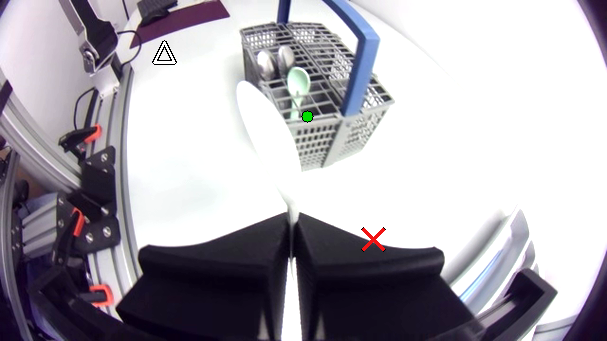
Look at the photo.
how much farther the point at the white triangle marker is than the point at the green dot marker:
8.7 inches
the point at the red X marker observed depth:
10.6 inches
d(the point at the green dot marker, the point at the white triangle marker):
19.3 inches
